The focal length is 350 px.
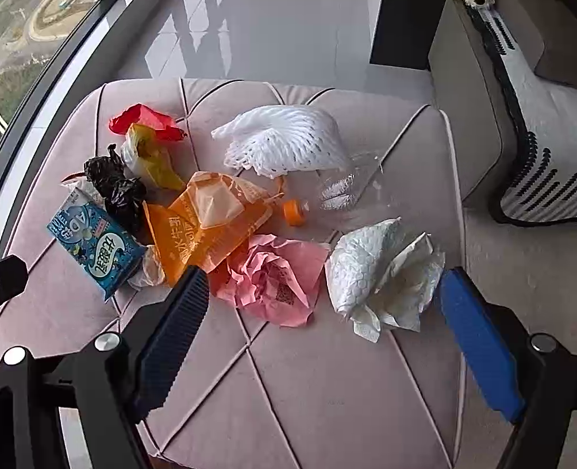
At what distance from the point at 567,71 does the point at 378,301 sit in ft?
3.144

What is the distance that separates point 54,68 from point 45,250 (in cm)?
124.9

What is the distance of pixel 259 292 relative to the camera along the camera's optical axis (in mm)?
381

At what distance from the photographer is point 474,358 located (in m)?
0.090

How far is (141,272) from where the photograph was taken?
396 millimetres

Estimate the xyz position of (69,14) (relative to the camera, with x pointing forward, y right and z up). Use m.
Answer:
(1.200, -1.084, 0.972)

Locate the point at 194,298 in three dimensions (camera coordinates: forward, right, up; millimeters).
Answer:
(111, -31, -21)

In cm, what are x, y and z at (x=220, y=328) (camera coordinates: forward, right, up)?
(37.3, -7.4, -10.3)

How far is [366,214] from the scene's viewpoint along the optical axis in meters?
0.415

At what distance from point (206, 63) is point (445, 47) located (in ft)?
3.302

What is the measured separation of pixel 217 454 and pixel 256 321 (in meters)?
0.158

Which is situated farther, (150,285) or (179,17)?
(179,17)

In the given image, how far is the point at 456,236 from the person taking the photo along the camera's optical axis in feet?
1.323

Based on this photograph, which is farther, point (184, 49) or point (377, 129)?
point (184, 49)

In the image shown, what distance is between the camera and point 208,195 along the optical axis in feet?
1.283

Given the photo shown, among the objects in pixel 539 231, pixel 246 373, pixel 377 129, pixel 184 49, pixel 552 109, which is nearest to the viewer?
pixel 246 373

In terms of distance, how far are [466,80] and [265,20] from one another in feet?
3.530

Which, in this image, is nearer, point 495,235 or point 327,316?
point 327,316

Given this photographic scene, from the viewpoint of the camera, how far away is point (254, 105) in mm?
501

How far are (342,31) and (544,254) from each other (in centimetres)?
132.2

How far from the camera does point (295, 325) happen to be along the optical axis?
36.9 centimetres

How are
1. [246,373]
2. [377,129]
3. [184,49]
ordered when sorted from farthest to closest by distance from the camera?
[184,49], [377,129], [246,373]

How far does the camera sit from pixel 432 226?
406mm
